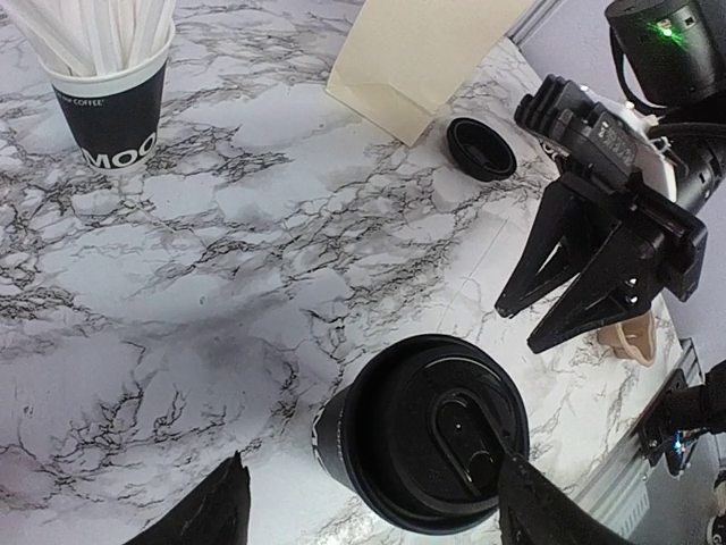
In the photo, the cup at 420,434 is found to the right of the gripper.
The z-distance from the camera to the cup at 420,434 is 13.6 cm.
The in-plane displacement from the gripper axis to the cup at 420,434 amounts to 1.8 cm right and 2.3 cm down.
